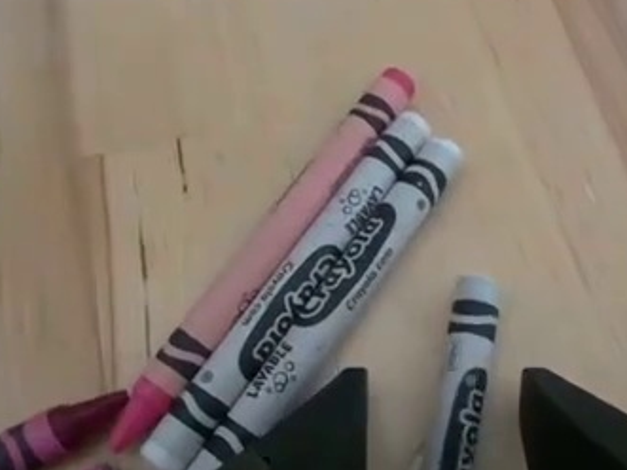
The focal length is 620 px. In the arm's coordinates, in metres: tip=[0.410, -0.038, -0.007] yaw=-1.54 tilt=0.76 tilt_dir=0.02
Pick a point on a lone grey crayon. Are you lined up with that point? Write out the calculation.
Lone grey crayon: at (459, 414)
Where the gripper would land if lowered vertically: (452, 390)
Offset right in the image ≈ 0.000 m
Offset up in the image ≈ -0.005 m
Image right, in the arm's axes = (cos(yaw), sin(yaw)) = (cos(-1.54), sin(-1.54)) = (0.031, -1.000)
Image up, in the arm's axes = (-sin(yaw), cos(yaw)) = (1.000, 0.031)
Move = offset right × image right + offset up × image up = 0.000 × (0.031, -1.000) + (-0.005) × (1.000, 0.031) = (-0.005, 0.000) m
Target = tip + move = (0.410, -0.038) + (-0.005, 0.000) = (0.405, -0.038) m
Distance to move = √((-0.005)² + 0.000²) = 0.005 m
Lined up (within 0.02 m)? 0.005 < 0.02, so yes
